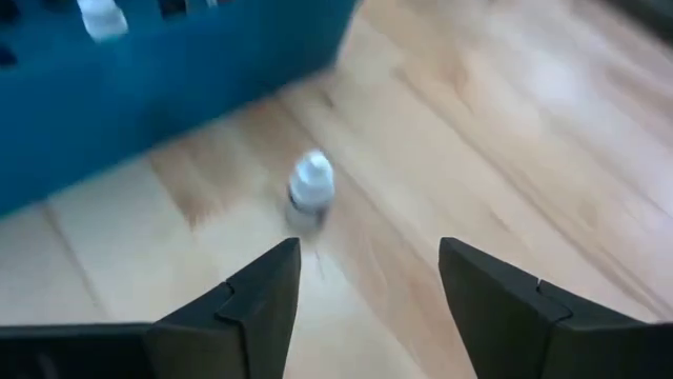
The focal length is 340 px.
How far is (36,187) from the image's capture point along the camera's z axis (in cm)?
14.3

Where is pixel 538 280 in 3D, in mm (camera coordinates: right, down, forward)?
(44, 20, 75)

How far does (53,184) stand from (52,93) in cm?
5.4

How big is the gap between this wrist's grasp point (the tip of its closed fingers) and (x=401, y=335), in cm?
6.4

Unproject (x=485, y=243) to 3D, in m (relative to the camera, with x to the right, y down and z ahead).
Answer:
(0.078, 0.028, 0.179)

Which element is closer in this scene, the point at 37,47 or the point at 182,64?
the point at 182,64

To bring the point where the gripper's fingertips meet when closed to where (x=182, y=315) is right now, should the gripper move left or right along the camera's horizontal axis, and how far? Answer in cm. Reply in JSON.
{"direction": "left", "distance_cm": 3.8}

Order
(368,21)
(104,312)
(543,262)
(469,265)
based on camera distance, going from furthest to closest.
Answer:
(368,21) > (543,262) > (104,312) > (469,265)

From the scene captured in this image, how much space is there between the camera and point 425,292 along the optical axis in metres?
0.162

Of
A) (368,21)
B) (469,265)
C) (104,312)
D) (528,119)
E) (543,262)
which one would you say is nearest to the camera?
(469,265)

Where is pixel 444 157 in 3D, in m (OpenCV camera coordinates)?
(0.063, -0.020, 0.202)

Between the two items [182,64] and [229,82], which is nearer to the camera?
[182,64]

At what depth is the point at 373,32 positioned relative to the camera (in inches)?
9.69

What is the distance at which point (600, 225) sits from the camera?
0.198 m

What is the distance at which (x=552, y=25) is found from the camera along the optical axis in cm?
29.1

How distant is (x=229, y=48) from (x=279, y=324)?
0.394ft

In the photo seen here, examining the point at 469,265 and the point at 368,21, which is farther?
the point at 368,21

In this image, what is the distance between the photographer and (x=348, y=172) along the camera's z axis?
0.611 ft

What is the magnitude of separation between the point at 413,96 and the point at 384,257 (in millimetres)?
112

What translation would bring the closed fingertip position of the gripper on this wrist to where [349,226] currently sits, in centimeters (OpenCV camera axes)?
(-0.5, -0.1, 6.2)

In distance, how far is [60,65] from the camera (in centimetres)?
10.8

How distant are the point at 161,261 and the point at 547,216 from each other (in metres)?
0.203

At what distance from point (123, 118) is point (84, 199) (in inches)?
1.80

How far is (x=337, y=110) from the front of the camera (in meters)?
0.205

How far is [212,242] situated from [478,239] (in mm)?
134

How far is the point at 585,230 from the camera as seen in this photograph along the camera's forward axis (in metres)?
0.194

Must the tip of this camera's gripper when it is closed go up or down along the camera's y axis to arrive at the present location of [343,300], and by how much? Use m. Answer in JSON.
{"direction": "down", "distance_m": 0.031}
